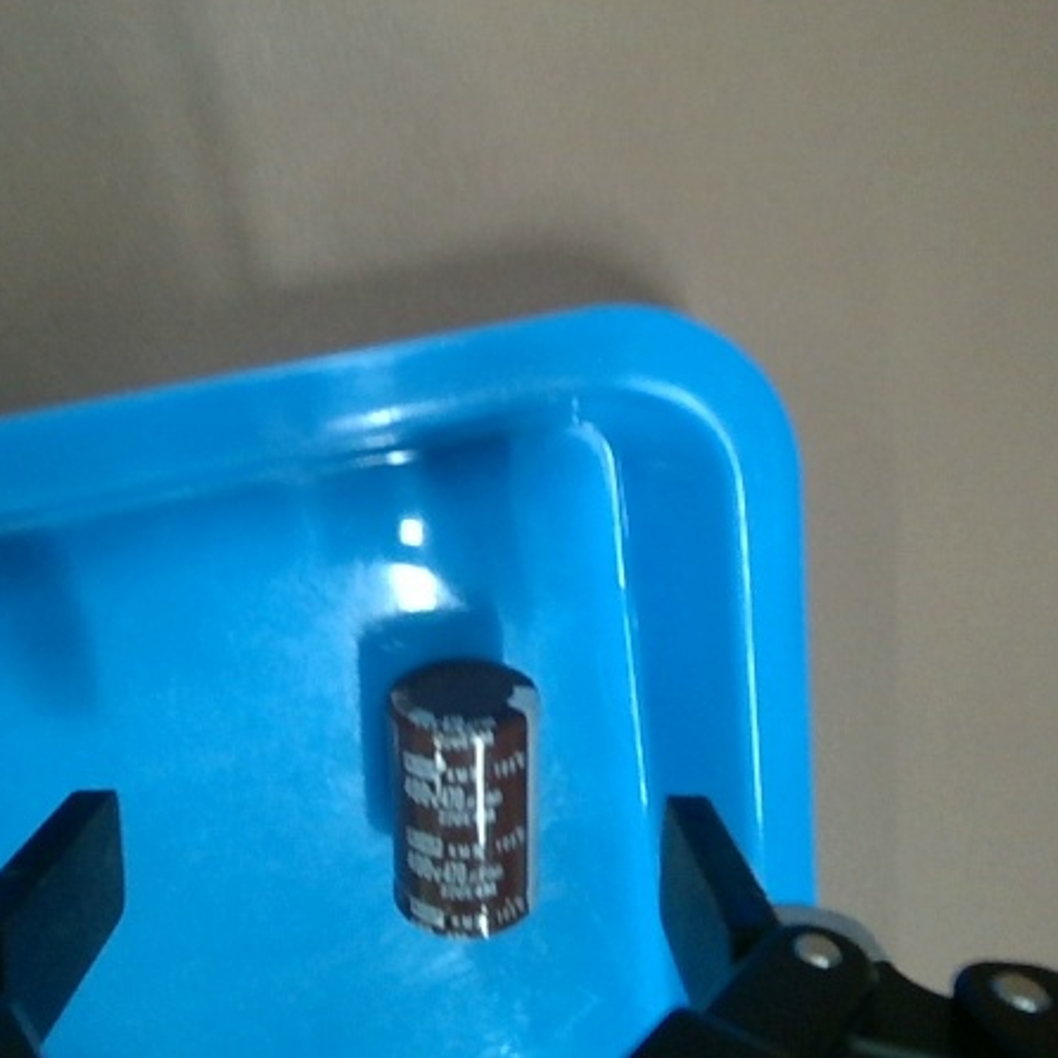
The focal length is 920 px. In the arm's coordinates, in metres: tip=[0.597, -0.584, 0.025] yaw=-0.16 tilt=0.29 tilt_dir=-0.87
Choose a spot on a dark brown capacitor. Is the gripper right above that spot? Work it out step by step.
Dark brown capacitor: pixel (466, 805)
Going straight down, the gripper lands at: (366, 755)
Offset right in the image ≈ 0.014 m
Offset up in the image ≈ 0.004 m
Image right, in the arm's axes = (cos(yaw), sin(yaw)) = (cos(-0.16), sin(-0.16)) = (0.987, -0.159)
Image up, in the arm's axes = (-sin(yaw), cos(yaw)) = (0.159, 0.987)
Move = offset right × image right + offset up × image up = 0.014 × (0.987, -0.159) + 0.004 × (0.159, 0.987) = (0.014, 0.002) m
New position = tip + move = (0.597, -0.584) + (0.014, 0.002) = (0.611, -0.582) m
Length of the move = √(0.014² + 0.002²) = 0.014 m
Lined up (within 0.02 m)? 0.014 < 0.02, so yes
